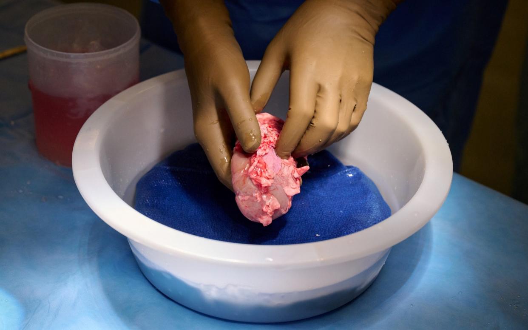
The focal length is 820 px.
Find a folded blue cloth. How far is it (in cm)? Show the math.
Location: (224, 220)
Edges: (137, 197), (388, 207)
Apparent span = √((388 - 137)² + (207 - 197)²) = 251 px
Physical span ≈ 26.4 cm
Depth = focal length × physical span / apparent span = 820 × 26.4 / 251 = 86.2 cm
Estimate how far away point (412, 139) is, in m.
0.864
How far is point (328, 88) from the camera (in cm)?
78.2
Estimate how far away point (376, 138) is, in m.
0.931
